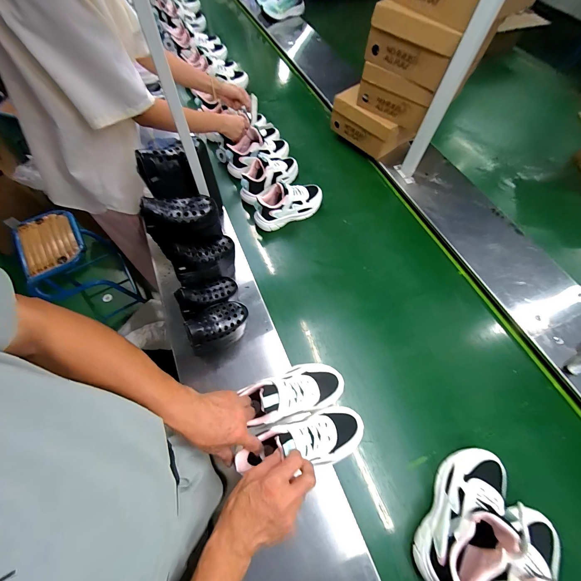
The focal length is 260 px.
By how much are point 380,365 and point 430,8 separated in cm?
84.0

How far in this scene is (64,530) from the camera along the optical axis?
0.184 m

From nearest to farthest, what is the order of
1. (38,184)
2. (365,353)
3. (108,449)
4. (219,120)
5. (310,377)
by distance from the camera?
(108,449)
(310,377)
(365,353)
(219,120)
(38,184)

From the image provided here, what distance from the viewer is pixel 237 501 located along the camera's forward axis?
1.117ft

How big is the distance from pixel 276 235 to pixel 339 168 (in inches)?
15.29

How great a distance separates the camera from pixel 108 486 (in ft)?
0.737

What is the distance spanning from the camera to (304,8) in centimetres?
146.8

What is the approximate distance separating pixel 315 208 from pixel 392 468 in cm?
69.2

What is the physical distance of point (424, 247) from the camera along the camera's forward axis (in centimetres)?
78.9

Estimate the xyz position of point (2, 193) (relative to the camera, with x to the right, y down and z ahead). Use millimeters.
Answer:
(-1478, -498, 1334)

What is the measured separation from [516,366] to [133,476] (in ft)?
2.567

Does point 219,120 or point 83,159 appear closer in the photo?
point 83,159

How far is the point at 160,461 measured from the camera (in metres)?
0.292

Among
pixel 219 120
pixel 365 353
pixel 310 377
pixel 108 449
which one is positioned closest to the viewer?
pixel 108 449

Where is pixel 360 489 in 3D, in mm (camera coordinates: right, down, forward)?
(139, 396, 516)

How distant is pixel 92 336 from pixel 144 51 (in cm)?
85.0

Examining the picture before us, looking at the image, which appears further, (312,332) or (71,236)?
(71,236)

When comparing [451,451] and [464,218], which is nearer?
[451,451]

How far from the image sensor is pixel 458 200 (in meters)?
0.811

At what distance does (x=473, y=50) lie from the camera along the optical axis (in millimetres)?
568

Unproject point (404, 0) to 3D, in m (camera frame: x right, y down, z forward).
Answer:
(0.279, -0.707, 0.633)

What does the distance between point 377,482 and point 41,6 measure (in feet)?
3.415

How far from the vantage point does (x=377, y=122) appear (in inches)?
32.90
